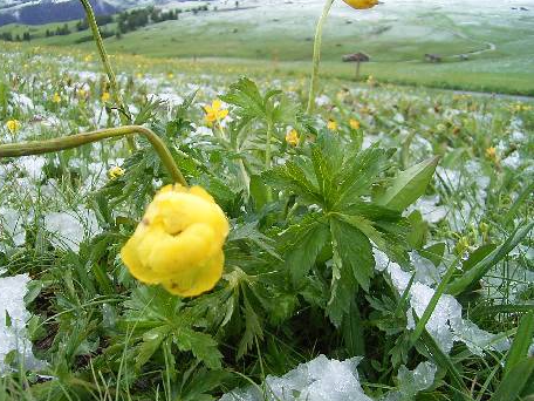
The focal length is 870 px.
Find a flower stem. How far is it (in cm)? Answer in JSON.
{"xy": [59, 147], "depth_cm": 26.5}
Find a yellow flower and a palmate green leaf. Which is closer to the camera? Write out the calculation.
Yellow flower: at (179, 242), depth: about 26.0 cm
Palmate green leaf: at (353, 250), depth: about 34.3 cm
Compare the depths: 26.0 < 34.3
Closer to the camera: yellow flower
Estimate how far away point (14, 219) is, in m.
0.501
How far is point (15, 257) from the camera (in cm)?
46.2
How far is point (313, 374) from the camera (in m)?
0.362
